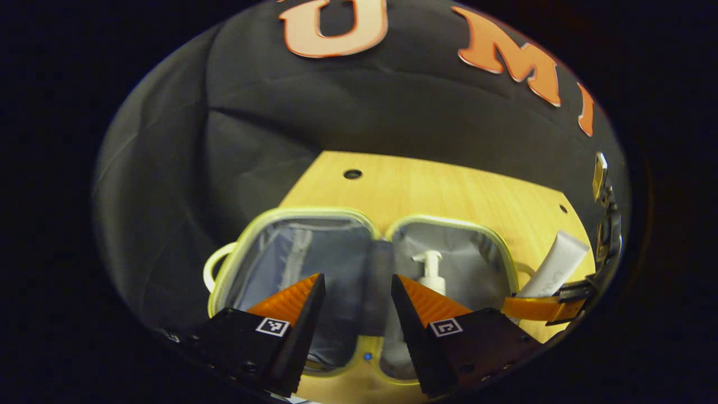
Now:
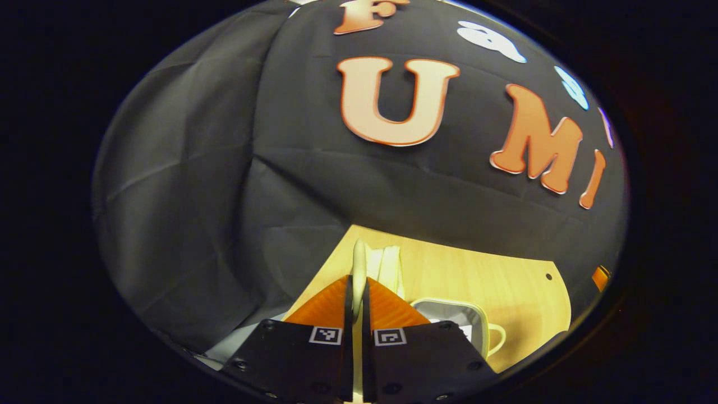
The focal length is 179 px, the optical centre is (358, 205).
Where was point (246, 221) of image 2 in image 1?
[217, 175]
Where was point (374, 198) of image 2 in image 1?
[336, 114]
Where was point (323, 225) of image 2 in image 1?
[293, 159]
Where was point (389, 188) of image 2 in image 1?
[349, 98]
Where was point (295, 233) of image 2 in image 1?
[266, 173]
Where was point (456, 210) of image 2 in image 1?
[437, 114]
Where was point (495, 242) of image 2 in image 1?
[496, 159]
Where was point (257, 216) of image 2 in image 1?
[225, 167]
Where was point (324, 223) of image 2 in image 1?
[293, 156]
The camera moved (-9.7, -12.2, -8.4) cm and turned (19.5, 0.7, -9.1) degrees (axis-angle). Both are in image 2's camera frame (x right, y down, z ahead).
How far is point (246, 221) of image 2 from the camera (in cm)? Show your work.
Same point in image 1: (217, 175)
Lens distortion: too large to triangulate
Depth by eye ~ 69.5 cm
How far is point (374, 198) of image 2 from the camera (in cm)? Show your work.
Same point in image 1: (336, 114)
Lens distortion: too large to triangulate
Depth by eye ~ 66.3 cm
